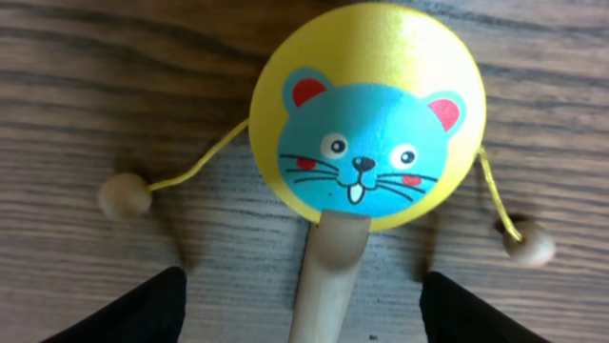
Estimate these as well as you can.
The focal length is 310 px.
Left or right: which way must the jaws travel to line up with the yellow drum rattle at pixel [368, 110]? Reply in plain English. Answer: To reach the yellow drum rattle at pixel [368, 110], the hand has to go right.
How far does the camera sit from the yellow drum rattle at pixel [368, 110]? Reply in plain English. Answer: The estimated depth of the yellow drum rattle at pixel [368, 110] from the camera is 6.3 cm.
